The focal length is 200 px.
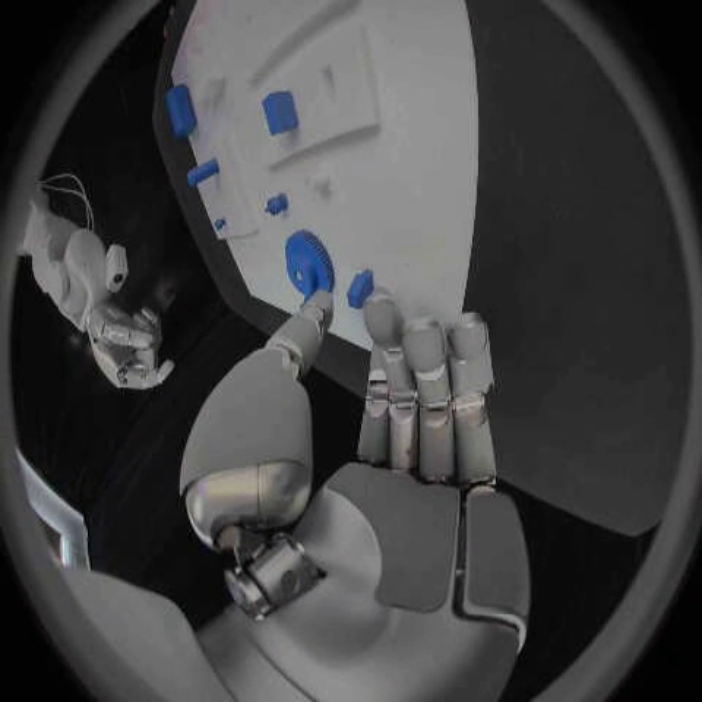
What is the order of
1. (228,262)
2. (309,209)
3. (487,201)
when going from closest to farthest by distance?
(487,201) → (309,209) → (228,262)

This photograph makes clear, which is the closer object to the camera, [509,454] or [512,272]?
[512,272]

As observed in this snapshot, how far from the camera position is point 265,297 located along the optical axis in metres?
0.323

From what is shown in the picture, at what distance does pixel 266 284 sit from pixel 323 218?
0.183 metres

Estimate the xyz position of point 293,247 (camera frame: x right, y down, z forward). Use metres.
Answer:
(-0.051, -0.070, 0.155)

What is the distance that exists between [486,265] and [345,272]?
107mm

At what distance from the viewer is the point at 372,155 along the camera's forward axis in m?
0.089

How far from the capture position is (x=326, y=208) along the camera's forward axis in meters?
0.131

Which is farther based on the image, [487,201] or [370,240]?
[370,240]

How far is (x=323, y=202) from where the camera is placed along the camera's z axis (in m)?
0.128

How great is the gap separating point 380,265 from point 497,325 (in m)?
0.084

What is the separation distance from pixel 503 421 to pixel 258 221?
294mm

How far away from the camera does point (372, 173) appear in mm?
96

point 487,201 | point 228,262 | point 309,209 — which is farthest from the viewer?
point 228,262

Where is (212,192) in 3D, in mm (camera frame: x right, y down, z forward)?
(-199, -179, 204)

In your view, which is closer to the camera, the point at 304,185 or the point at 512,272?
the point at 512,272

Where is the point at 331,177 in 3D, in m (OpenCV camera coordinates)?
(-0.015, -0.091, 0.111)

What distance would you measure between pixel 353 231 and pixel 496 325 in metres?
0.108

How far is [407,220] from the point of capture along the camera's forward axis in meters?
0.102

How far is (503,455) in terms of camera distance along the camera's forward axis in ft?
0.529

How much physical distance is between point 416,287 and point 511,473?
205 millimetres

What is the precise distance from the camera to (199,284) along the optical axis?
614 millimetres

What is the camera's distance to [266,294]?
0.309m
